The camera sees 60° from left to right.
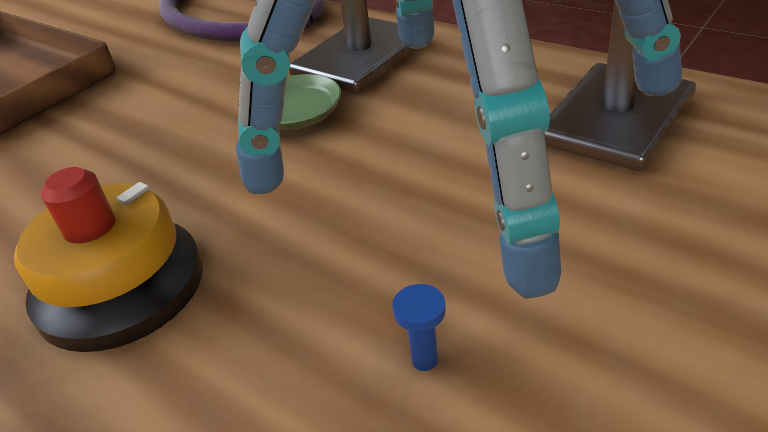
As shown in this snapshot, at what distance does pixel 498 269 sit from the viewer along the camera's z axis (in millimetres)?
340

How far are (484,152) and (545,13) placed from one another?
7.041 feet

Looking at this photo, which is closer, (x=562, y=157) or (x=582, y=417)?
(x=582, y=417)

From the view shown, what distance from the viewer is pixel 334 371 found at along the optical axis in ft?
0.99

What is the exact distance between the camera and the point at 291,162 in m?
0.43

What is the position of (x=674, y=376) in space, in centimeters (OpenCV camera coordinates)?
(12.3, 6.8, 28.1)

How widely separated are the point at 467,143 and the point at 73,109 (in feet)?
1.04

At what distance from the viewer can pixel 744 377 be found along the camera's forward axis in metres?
0.28

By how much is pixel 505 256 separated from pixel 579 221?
19.6 centimetres

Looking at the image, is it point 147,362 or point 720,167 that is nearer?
point 147,362

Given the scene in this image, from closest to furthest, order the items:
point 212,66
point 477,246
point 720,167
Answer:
point 477,246, point 720,167, point 212,66

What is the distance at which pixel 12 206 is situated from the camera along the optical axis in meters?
0.43

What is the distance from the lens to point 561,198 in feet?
1.24

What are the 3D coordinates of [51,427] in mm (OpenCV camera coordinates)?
(-147, 94, 295)

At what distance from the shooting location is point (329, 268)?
0.35 metres

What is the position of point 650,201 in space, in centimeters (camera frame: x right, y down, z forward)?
(14.7, -0.8, 36.8)

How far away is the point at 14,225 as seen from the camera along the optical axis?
41.4 centimetres

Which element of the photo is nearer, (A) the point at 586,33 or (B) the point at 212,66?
(B) the point at 212,66

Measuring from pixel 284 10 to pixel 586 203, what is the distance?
236mm

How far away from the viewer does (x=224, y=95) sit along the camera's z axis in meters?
0.52

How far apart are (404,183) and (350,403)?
15.7 cm

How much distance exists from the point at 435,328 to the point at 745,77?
1949 millimetres

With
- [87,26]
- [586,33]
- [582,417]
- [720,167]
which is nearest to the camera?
[582,417]
